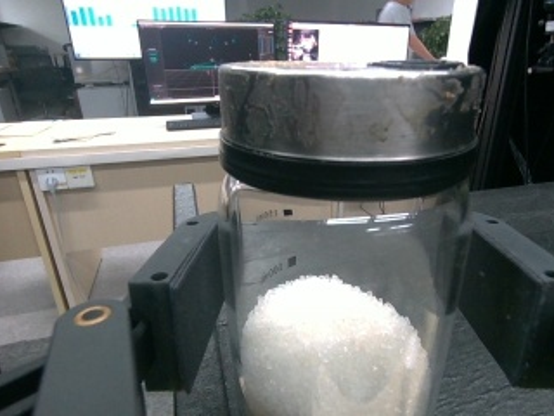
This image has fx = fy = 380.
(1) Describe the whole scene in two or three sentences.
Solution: A clear container with a metal lid, partly filled with white granules, stands between the dark jaws of a gripper. Behind it is a light-coloured desk with monitors switched on. A person is partly visible at the upper right.
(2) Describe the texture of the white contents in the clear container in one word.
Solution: Grainy
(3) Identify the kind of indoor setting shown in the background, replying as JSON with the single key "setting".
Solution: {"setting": "office or lab"}
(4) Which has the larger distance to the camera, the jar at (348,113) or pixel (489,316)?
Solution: Pixel (489,316).
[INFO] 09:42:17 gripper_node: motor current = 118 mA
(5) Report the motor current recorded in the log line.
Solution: 118 mA
